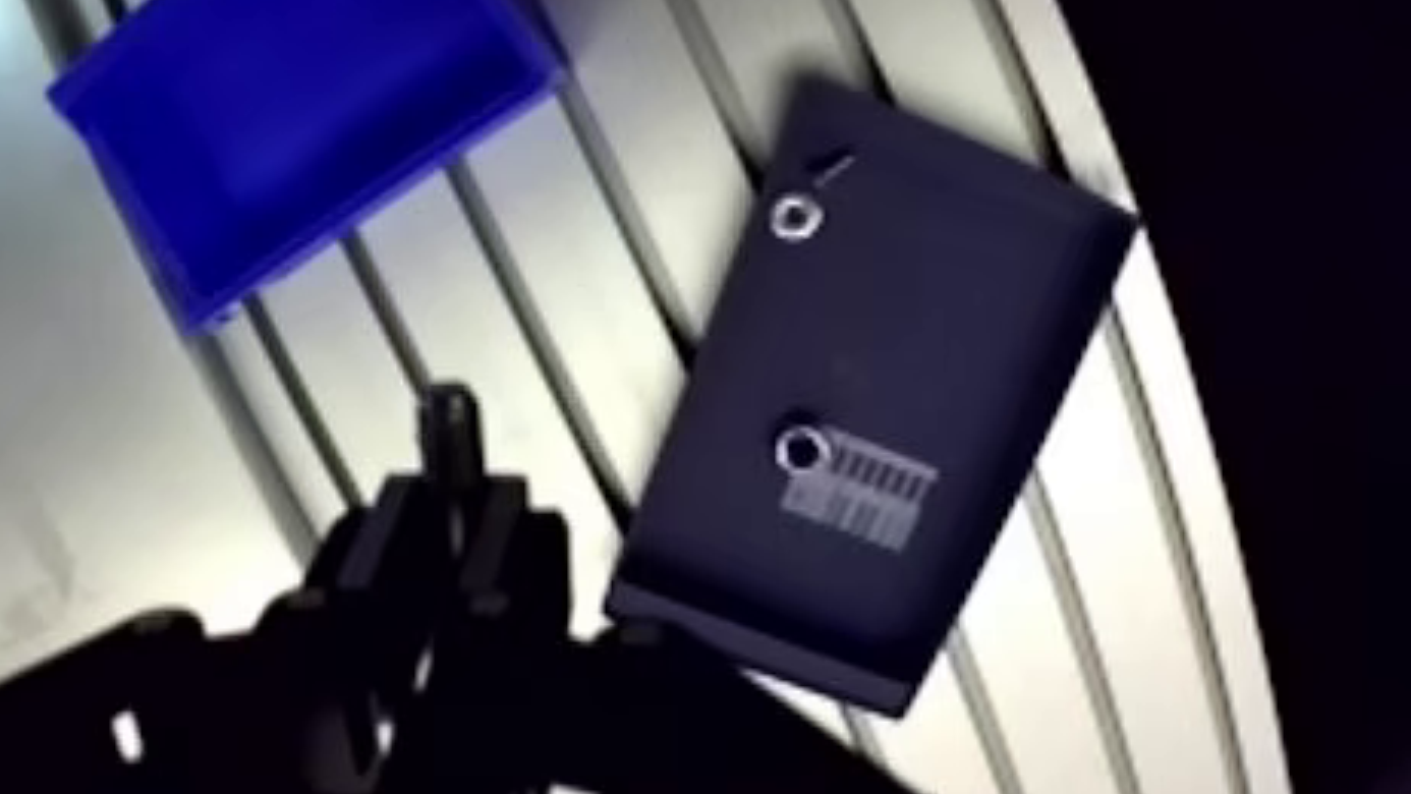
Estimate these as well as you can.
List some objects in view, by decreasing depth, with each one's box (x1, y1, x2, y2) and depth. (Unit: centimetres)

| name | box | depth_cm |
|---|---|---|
| metal nut | [773, 424, 834, 476] | 42.7 |
| black tray | [608, 82, 1136, 715] | 41.4 |
| metal nut | [770, 192, 825, 244] | 40.8 |

